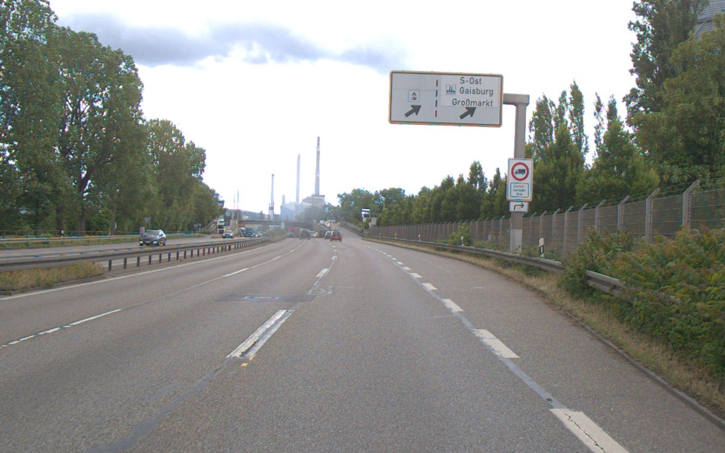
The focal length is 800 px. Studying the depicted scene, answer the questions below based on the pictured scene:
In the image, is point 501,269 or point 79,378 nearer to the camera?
point 79,378

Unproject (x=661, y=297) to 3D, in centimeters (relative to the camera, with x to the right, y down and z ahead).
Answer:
(378, 86, 999)

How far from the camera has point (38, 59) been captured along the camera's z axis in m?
70.9

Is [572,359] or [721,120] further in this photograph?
[721,120]

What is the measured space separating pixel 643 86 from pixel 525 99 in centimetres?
3741

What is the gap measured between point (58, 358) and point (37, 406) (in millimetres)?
2841

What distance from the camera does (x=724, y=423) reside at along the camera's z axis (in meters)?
6.30

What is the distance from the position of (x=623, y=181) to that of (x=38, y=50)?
193ft

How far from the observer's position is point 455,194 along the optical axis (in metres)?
72.8

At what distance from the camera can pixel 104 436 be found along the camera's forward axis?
20.2ft

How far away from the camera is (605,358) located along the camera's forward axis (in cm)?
971

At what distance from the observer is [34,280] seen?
71.0ft

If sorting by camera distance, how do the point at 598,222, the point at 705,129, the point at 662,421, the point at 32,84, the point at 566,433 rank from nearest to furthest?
the point at 566,433, the point at 662,421, the point at 598,222, the point at 705,129, the point at 32,84

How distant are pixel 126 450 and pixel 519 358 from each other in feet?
17.1

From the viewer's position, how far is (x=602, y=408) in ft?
22.7

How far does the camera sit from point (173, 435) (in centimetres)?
611

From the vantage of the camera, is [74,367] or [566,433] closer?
[566,433]

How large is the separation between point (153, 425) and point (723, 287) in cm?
549

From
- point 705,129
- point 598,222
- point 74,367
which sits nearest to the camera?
point 74,367

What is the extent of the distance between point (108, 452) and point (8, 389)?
272 centimetres

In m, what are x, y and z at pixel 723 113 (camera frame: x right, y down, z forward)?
(20.32, -6.09, 44.27)

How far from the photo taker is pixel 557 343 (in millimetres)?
11050

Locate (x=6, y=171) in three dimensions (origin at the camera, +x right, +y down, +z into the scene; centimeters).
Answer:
(-3067, -453, 7127)
